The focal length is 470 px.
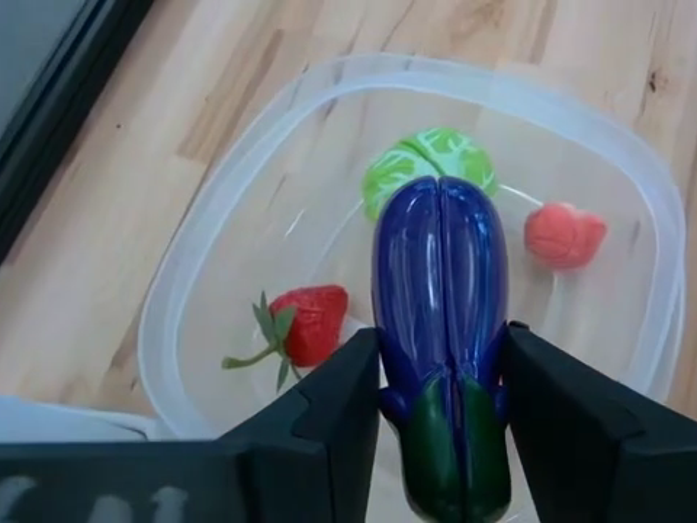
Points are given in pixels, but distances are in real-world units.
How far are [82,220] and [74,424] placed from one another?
0.442 feet

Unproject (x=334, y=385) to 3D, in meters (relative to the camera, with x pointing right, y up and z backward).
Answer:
(-0.002, -0.020, -0.076)

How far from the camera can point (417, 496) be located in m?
0.084

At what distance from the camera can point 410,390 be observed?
9.1 centimetres

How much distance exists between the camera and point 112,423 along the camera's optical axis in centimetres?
19.1

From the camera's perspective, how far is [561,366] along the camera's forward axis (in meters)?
0.079

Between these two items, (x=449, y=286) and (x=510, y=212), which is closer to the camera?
(x=449, y=286)

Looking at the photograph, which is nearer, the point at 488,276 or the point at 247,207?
the point at 488,276

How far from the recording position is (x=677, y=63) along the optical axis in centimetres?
20.3

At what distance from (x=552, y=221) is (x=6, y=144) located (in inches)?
11.45

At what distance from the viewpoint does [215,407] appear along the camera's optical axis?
20.8 centimetres

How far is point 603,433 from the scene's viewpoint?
0.192 ft

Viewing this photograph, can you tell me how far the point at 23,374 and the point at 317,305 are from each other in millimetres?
168

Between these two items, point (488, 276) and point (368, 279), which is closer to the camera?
point (488, 276)

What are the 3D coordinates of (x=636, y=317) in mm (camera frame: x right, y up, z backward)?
(114, -22, -175)

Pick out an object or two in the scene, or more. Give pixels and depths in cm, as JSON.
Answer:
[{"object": "strawberry", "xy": [310, 321], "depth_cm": 17.8}, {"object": "green cabbage", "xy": [427, 160], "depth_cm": 16.8}, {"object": "glossy purple eggplant", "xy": [442, 327], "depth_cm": 9.2}]

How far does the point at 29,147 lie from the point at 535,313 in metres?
0.281

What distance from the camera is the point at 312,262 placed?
21.7 cm
